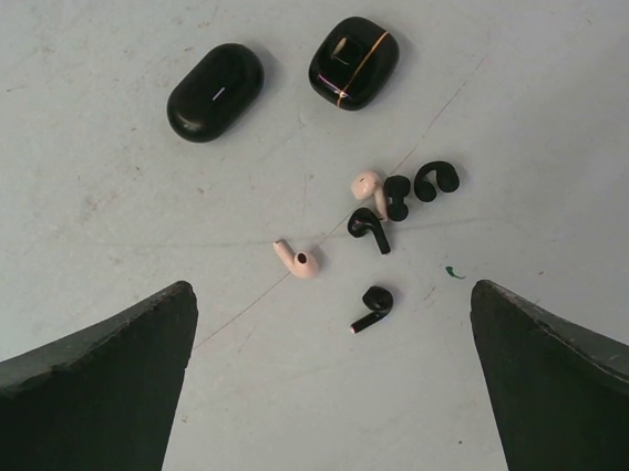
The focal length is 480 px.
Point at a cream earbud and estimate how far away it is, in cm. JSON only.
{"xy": [300, 263], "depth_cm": 27.5}
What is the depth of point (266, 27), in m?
0.304
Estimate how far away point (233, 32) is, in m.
0.305
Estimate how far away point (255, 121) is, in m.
0.299
